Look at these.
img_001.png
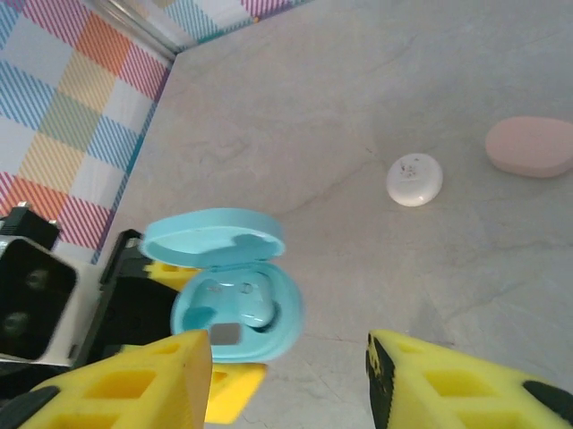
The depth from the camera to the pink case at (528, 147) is 25.6 centimeters.
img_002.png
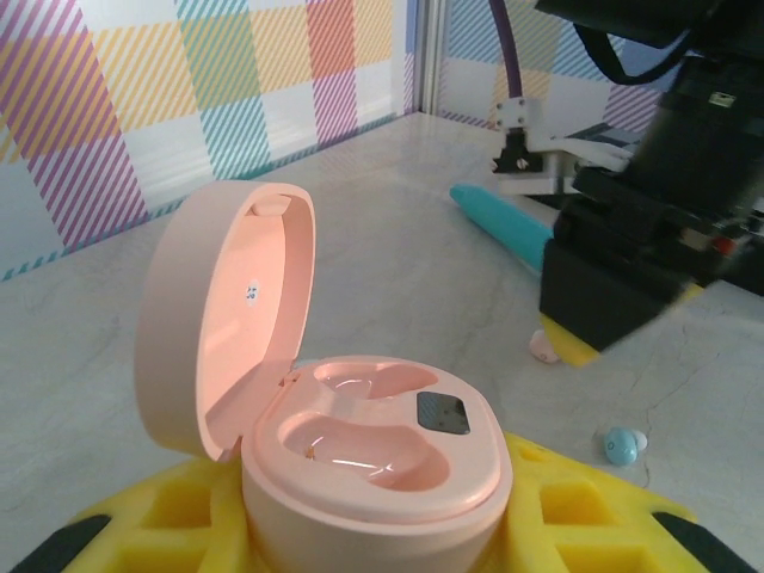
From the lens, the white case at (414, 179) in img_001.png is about 30.7 centimeters away.
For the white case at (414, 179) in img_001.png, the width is 4.9 centimeters.
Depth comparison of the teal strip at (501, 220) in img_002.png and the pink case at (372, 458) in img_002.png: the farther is the teal strip.
